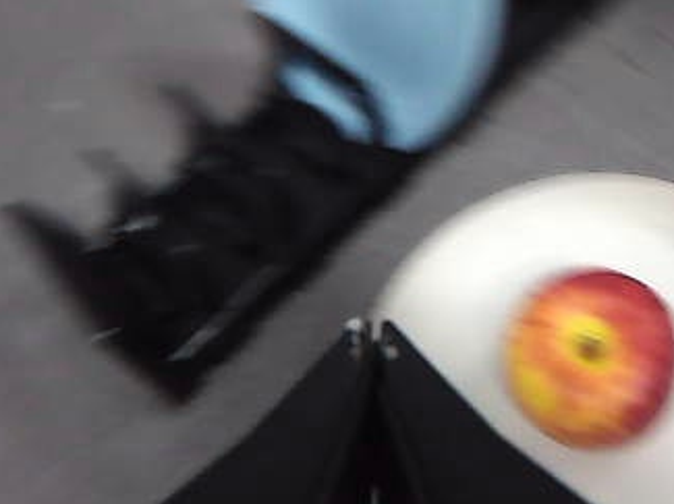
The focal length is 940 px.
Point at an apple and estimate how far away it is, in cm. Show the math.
Pixel: (590, 343)
Edges: (591, 270), (591, 446)
Span in pixels = 446 - 270 = 176 px
Physical span ≈ 7.1 cm
Depth = focal length * physical span / span in pixels = 940 * 7.1 / 176 = 37.9 cm
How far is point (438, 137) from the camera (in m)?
0.52
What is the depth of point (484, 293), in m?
0.46
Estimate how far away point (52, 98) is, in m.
0.67
